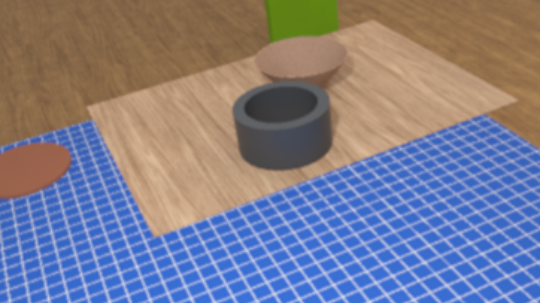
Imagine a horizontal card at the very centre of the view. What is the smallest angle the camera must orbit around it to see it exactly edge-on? approx. 33 deg
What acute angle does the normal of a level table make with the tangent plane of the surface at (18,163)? approx. 90 deg
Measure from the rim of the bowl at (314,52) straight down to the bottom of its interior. approx. 4 centimetres
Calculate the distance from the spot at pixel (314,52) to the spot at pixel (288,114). approx. 13 centimetres
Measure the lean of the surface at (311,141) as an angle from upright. approx. 0 deg
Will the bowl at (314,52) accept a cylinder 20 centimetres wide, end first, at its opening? no
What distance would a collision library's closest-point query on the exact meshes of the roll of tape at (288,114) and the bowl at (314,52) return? approx. 2 centimetres
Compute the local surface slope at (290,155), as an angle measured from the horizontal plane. approx. 90 deg
